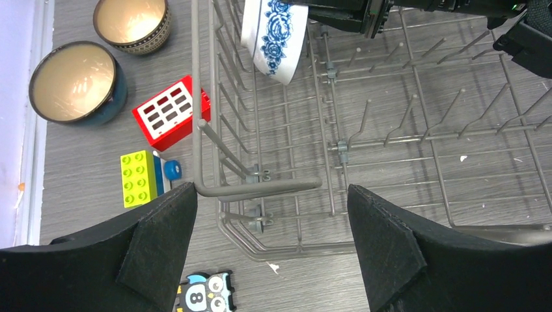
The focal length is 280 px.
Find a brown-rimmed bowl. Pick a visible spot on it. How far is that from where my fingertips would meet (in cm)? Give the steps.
Where the fingertips would meet: pixel (271, 191), depth ≈ 14.9 cm
Brown-rimmed bowl: pixel (130, 19), depth ≈ 42.5 cm
Forward = object depth - fingertip depth = 42.5 - 14.9 = 27.6 cm
Right of the fingertips ≈ -21.9 cm
Down from the fingertips ≈ -22.9 cm
Total distance = √(forward² + right² + down²) = √(27.6² + (-21.9)² + (-22.9)²) = 42.0 cm
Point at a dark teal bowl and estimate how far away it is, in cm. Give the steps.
Location: (74, 80)
Edge pixels: (30, 83), (126, 83)
Size in the image = 126 - 30 = 96 px
Physical size ≈ 12.7 cm
Distance = focal length × physical size / size in the image = 280 × 12.7 / 96 = 37.0 cm
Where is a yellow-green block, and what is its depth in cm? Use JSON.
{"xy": [138, 177], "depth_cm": 32.8}
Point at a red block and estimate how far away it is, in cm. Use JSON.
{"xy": [172, 112], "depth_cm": 38.4}
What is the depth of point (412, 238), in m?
0.080
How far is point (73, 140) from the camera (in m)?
0.425
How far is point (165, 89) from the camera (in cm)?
39.7
